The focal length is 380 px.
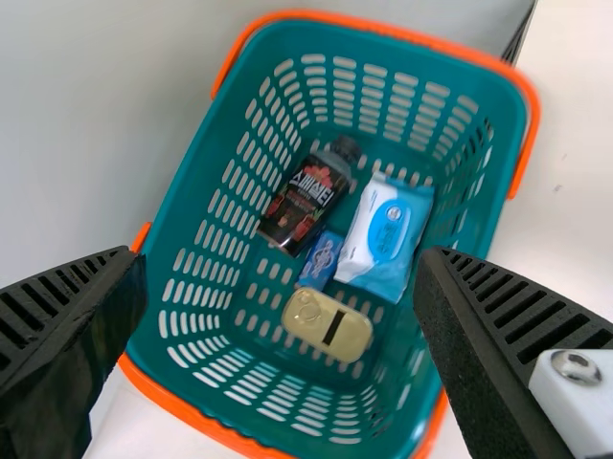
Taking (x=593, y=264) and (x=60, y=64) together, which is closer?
(x=593, y=264)

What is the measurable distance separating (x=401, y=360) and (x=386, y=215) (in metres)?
0.17

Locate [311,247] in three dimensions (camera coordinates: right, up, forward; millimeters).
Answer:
(7, -31, 489)

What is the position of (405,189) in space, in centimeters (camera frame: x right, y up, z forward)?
(12.2, 4.1, 45.9)

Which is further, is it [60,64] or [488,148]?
[60,64]

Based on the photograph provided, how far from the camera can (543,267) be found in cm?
33.2

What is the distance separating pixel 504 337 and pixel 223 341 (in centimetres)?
41.4

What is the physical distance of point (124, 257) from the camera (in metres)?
0.11

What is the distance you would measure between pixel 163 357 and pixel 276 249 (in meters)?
0.21

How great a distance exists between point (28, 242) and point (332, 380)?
40.5 centimetres

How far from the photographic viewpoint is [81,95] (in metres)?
0.48

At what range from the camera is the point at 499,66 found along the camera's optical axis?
319 mm

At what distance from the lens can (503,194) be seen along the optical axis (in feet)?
0.94

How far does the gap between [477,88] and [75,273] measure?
0.36m

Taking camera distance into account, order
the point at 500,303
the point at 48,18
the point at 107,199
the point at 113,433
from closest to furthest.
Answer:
the point at 500,303 → the point at 113,433 → the point at 107,199 → the point at 48,18

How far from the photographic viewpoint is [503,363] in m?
0.07

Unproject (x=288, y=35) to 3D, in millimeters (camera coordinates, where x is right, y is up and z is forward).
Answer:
(-17, 183, 361)

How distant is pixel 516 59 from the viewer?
0.38m

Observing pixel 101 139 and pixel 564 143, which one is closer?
pixel 564 143

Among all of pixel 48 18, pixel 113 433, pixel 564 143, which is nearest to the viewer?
pixel 564 143

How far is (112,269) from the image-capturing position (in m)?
0.10

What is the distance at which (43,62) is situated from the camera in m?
0.49

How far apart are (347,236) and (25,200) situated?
40.2 centimetres
